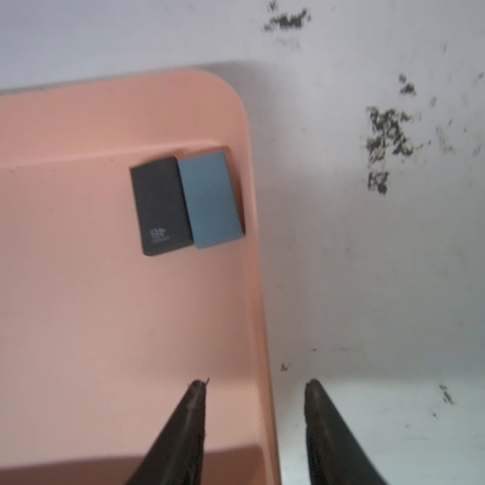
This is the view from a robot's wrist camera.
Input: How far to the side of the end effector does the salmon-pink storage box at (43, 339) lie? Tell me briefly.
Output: Roughly 11 centimetres left.
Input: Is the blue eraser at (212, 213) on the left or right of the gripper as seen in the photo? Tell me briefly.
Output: Looks like left.
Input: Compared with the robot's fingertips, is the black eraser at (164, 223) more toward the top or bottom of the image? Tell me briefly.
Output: The black eraser at (164, 223) is closer to the top edge than the robot's fingertips.
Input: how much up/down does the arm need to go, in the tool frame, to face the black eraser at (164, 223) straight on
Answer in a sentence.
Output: That's 3 centimetres up, gripper frame.
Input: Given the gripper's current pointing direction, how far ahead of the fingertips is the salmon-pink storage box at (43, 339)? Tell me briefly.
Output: About 4 centimetres along the axis.
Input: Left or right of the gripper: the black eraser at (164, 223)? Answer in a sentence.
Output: It's left for the black eraser at (164, 223).
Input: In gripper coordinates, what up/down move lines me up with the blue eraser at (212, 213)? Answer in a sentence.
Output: Go 4 centimetres up.
